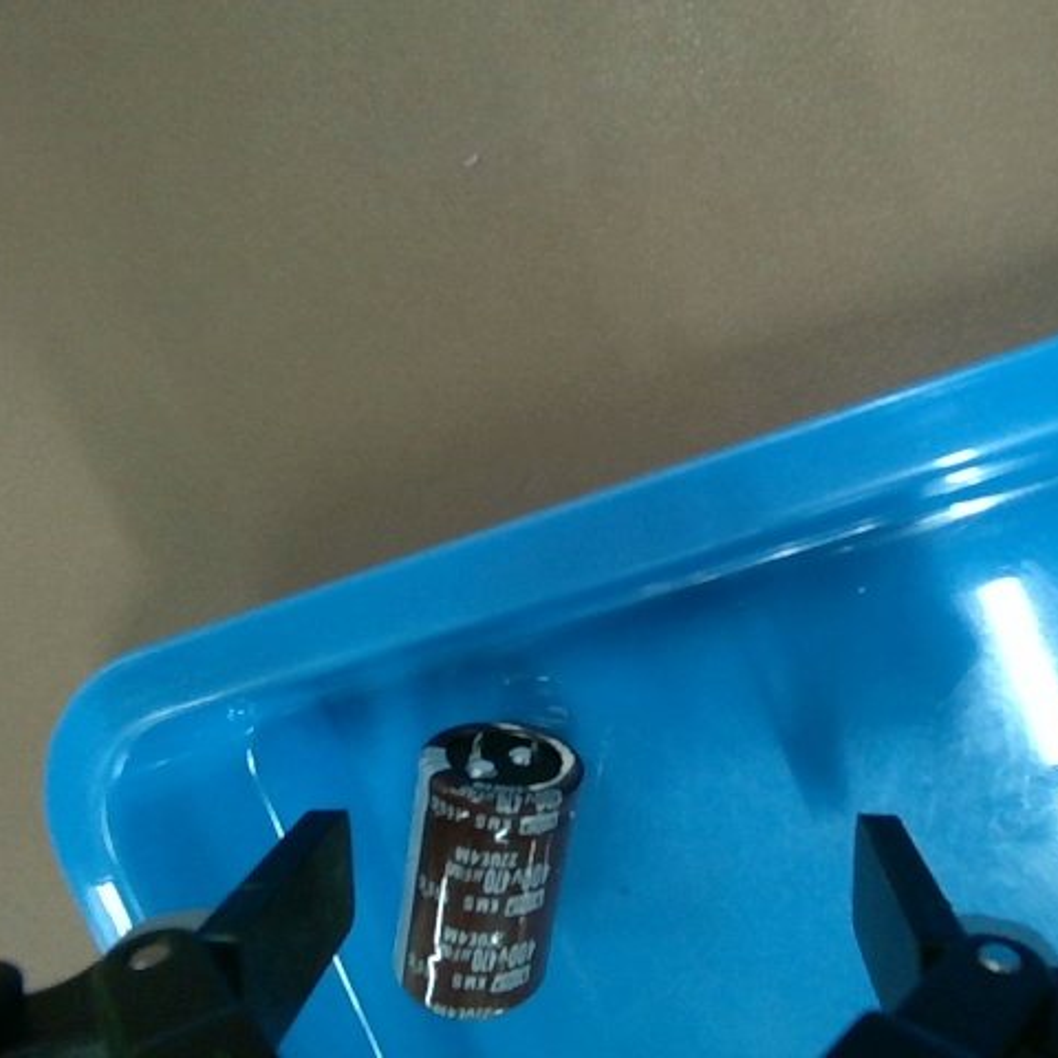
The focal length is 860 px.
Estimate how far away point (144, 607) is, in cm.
18.4
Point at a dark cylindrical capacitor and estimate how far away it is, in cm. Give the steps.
Location: (497, 794)
Edges: (454, 1017), (510, 722)
Apparent size = sqrt((510 - 454)**2 + (1017 - 722)**2) = 300 px
Real size ~ 5.3 cm
Distance from the camera = focal length * real size / apparent size = 860 * 5.3 / 300 = 15.2 cm
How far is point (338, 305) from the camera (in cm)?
16.5
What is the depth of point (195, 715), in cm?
15.4
